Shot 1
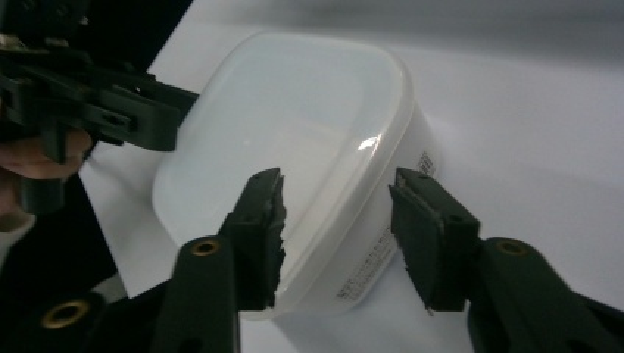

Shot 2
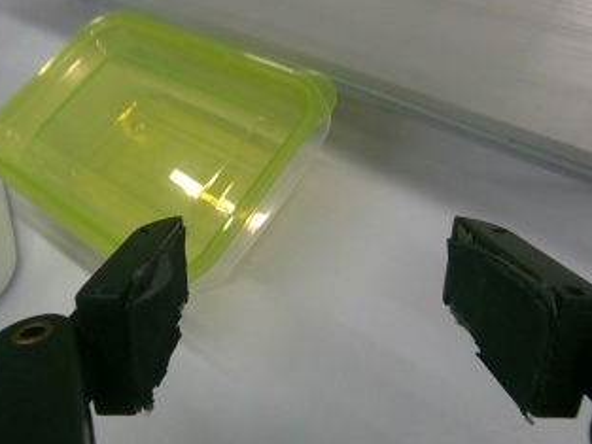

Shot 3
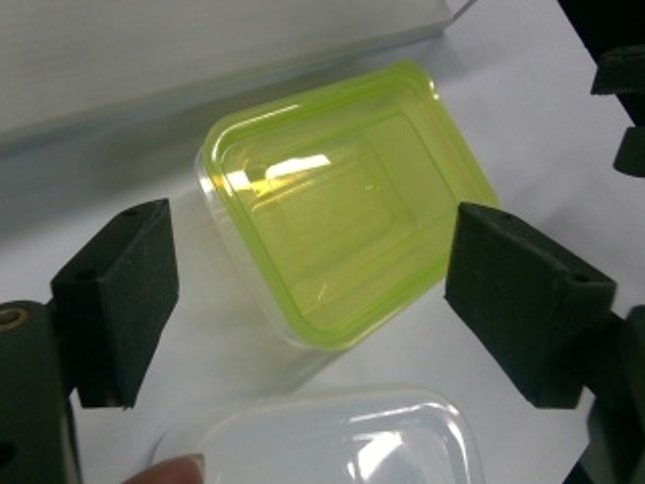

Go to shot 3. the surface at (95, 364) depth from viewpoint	0.073 m
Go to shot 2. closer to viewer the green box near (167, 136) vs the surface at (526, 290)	The surface at (526, 290)
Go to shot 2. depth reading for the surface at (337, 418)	0.165 m
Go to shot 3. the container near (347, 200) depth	0.267 m
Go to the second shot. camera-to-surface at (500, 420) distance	0.157 m
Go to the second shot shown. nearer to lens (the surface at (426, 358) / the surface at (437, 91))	The surface at (426, 358)
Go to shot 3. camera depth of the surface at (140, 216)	0.092 m
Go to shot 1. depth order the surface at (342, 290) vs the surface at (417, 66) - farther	The surface at (417, 66)
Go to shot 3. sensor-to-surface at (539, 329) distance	0.084 m
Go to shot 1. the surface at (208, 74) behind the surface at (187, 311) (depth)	0.283 m
